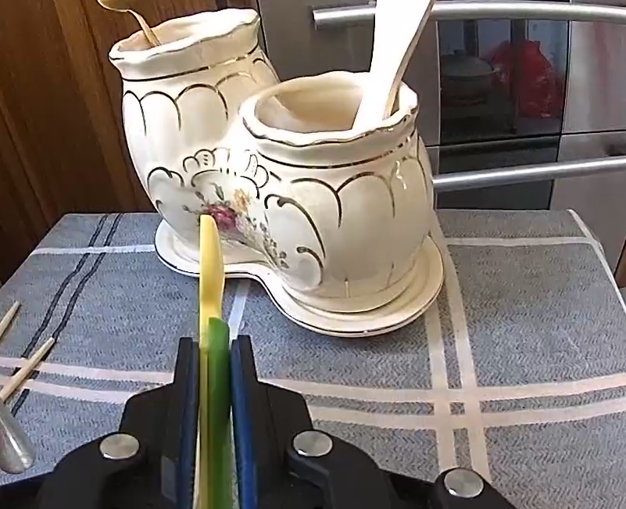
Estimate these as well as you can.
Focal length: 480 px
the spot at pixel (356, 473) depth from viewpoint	8 centimetres
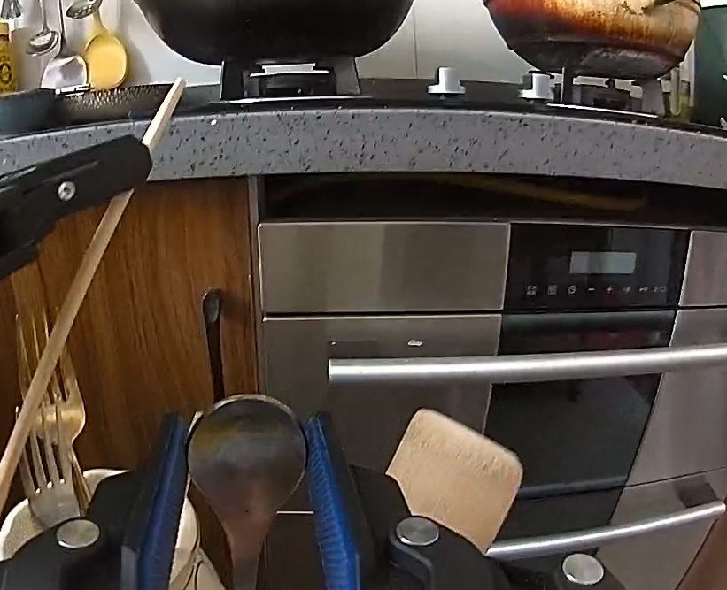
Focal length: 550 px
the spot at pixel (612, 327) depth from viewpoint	46 centimetres
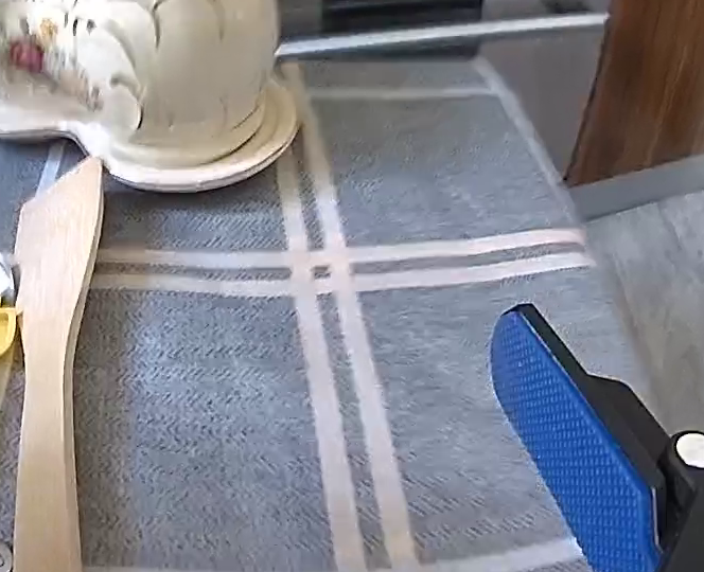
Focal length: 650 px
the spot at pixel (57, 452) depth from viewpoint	18 centimetres
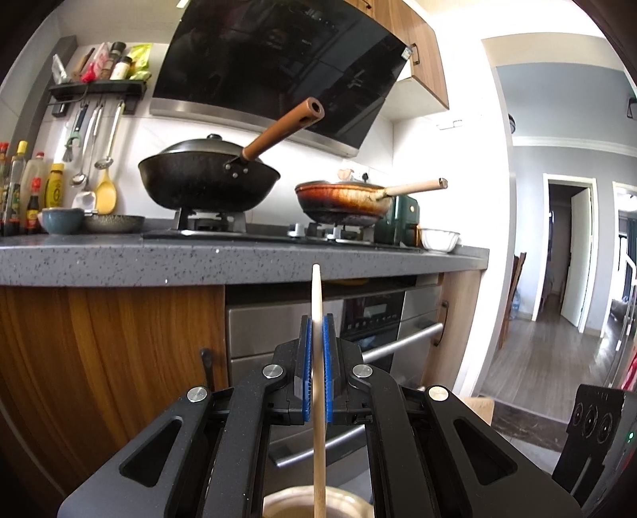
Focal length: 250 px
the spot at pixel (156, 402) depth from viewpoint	25 centimetres
